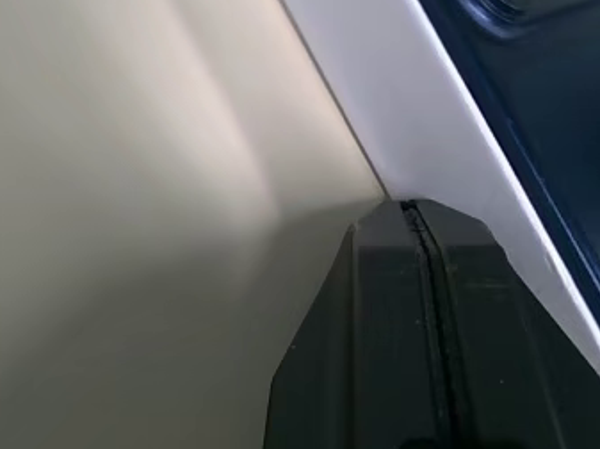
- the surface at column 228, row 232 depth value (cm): 8.9
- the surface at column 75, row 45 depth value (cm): 8.4
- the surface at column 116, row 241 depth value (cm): 8.0
